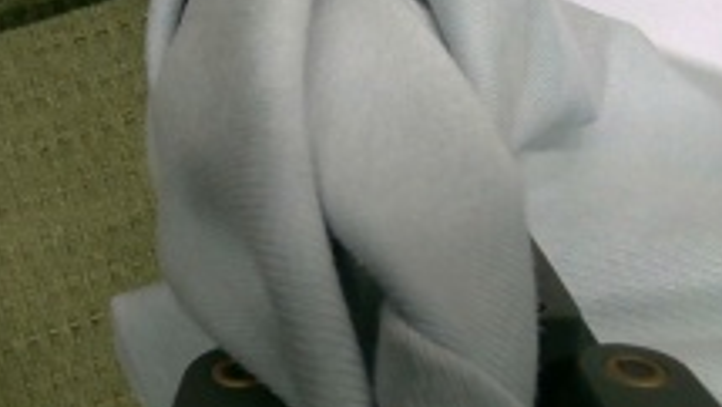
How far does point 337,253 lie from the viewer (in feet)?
0.244

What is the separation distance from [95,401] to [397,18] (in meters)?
0.353

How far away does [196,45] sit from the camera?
8.4 centimetres

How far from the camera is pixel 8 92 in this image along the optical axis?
39.5 centimetres

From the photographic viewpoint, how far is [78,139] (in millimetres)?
396

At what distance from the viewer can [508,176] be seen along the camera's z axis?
0.077 m

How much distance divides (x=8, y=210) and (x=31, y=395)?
3.96 inches

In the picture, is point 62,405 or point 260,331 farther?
point 62,405

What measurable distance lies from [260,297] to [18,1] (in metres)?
0.373

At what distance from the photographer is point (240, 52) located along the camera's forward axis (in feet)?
0.254

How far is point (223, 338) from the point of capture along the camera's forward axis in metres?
0.080

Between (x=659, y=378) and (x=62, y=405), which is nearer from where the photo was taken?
(x=659, y=378)

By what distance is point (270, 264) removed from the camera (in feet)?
0.239

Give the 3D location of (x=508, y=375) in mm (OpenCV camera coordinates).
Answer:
(14, 17, 72)

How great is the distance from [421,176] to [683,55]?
0.433 meters

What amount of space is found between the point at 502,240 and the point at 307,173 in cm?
2.1

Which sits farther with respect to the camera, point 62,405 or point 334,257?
point 62,405

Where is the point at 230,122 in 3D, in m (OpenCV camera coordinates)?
(-0.014, -0.009, 0.076)

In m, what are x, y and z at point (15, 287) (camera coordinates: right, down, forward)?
(-0.188, 0.045, 0.382)

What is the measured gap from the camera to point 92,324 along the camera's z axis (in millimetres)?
383

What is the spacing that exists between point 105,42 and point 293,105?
36.7cm
